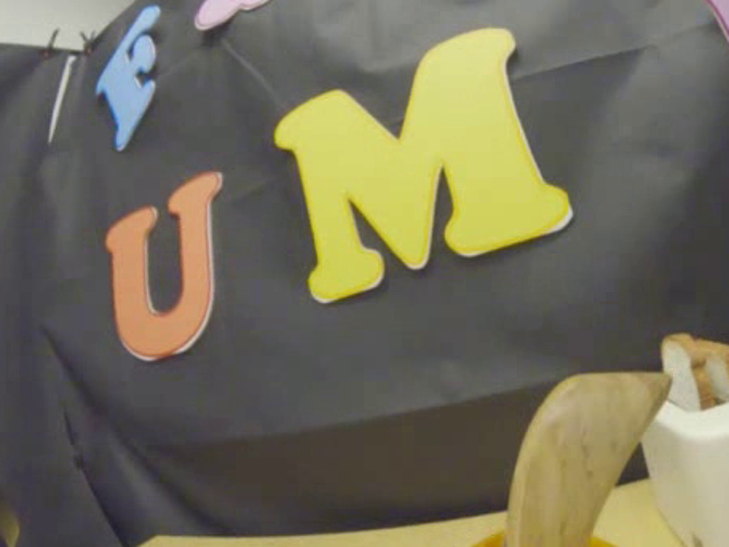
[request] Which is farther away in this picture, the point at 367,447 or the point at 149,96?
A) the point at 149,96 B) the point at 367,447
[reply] A
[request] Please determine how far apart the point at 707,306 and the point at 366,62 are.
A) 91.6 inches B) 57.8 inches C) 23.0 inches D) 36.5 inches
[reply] C
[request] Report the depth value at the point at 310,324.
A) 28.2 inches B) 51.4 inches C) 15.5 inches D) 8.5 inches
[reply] A
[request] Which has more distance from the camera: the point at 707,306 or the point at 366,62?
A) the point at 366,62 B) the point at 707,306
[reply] A
